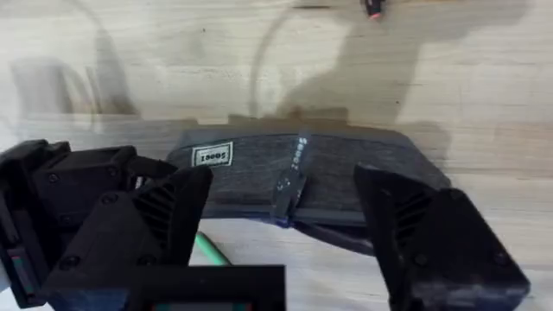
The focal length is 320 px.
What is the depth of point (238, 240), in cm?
33.2
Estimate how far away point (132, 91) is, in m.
0.301
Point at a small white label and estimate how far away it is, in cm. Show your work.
Position in the image: (212, 155)
Edge pixels: (191, 155), (233, 153)
Span in pixels = √((233 - 191)² + (155 - 153)²) = 42 px
Physical span ≈ 3.5 cm
Distance from the camera = focal length · physical span / span in pixels = 320 · 3.5 / 42 = 26.7 cm
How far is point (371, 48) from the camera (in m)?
0.252
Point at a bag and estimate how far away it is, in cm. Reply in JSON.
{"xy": [346, 173], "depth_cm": 22.2}
